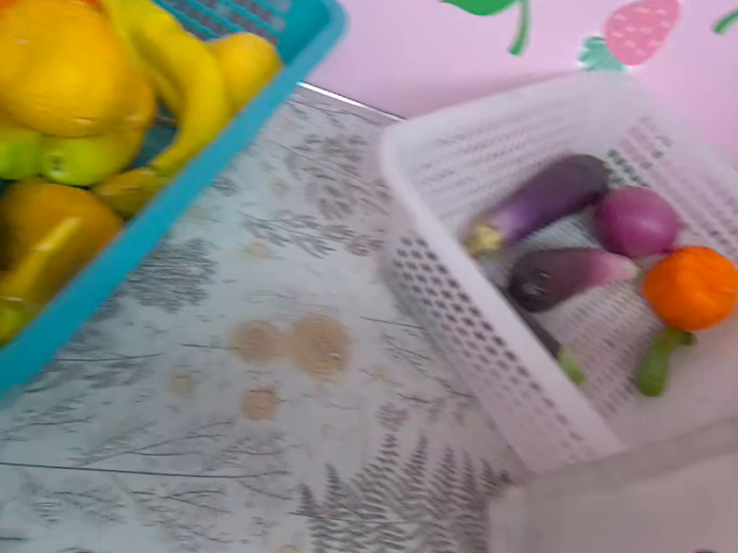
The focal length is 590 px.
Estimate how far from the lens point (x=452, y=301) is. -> Along the camera's viewing axis, point (x=452, y=301) is 0.361 m out.
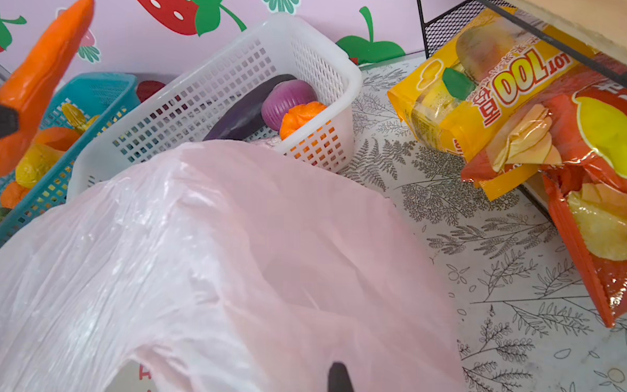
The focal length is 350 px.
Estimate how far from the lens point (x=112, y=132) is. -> Along the camera's viewing axis, point (x=112, y=132) is 0.503 m out.
